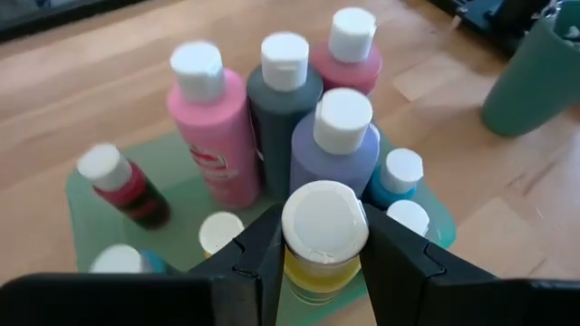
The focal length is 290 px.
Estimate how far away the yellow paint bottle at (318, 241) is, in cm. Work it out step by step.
True size ≈ 2.4 cm
Opposite edges: (286, 244), (366, 239)
Size in the image = √((366 − 286)² + (244 − 239)²) = 80 px
Distance from the camera = focal length × true size / size in the image = 290 × 2.4 / 80 = 8.7 cm
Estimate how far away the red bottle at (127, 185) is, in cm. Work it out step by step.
True size ≈ 3.2 cm
Opposite edges: (110, 203), (142, 171)
Size in the image = √((142 − 110)² + (203 − 171)²) = 45 px
Distance from the camera = focal length × true size / size in the image = 290 × 3.2 / 45 = 20.6 cm
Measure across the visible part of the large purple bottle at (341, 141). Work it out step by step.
True size ≈ 5.0 cm
Opposite edges: (292, 139), (379, 144)
Size in the image = √((379 − 292)² + (144 − 139)²) = 87 px
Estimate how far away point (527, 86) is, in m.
0.283
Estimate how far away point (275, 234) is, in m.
0.080
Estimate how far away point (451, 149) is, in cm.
33.8
